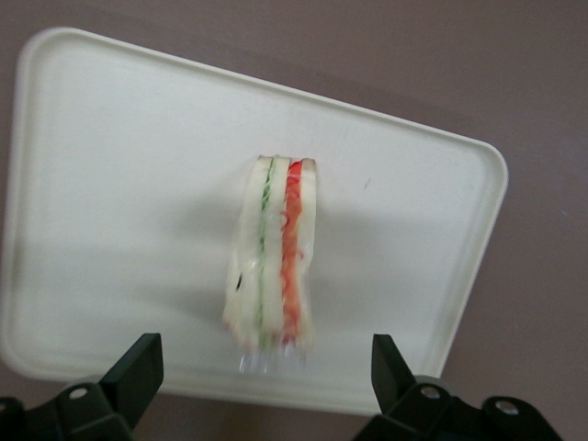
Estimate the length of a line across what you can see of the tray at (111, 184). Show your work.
Actual span ~ 39.8 cm
Opposite edges: (7, 190), (461, 315)
Apparent span = sqrt((461 - 7)**2 + (315 - 190)**2) = 471 px
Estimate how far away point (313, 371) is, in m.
0.335
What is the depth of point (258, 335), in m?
0.237
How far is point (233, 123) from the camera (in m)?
0.271
